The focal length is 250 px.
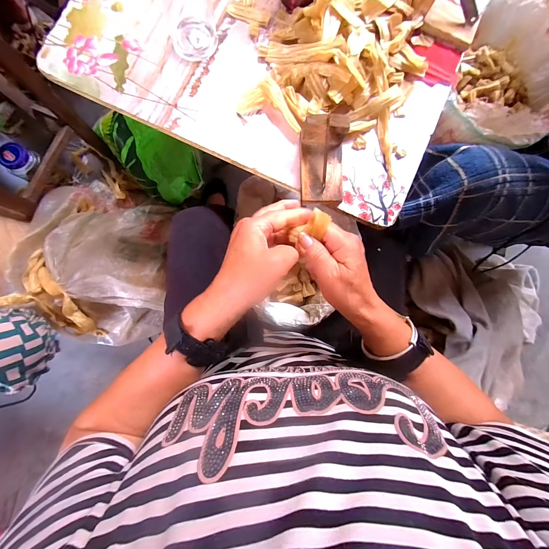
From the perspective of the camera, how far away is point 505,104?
21.01 inches

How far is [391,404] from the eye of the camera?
8.41 inches

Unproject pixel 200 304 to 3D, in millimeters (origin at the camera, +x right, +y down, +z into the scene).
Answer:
(-68, 27, 231)

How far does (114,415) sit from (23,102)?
93.1 cm

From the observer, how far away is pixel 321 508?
0.144 m

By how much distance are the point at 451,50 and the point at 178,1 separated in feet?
1.449

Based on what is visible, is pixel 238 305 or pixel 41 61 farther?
pixel 41 61

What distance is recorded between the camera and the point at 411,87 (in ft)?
1.314

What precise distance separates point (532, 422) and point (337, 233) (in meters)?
1.069

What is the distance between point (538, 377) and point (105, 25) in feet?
4.573

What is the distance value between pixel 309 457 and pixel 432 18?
0.627 m

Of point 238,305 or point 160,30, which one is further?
point 160,30

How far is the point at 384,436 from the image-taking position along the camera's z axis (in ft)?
0.607

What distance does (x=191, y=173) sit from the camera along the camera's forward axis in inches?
26.44

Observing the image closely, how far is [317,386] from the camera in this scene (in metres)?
0.227

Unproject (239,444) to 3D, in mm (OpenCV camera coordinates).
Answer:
(-25, 120, 179)

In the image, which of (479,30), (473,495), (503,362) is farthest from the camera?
(503,362)

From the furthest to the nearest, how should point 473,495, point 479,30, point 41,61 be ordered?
point 479,30 → point 41,61 → point 473,495

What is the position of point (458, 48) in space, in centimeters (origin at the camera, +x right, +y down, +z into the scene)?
(29.8, -36.6, 41.0)

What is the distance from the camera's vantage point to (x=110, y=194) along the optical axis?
0.826 metres

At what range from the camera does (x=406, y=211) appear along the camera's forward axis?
462mm

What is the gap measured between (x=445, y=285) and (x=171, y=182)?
76.1 centimetres

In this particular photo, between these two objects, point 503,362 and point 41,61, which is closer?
point 41,61
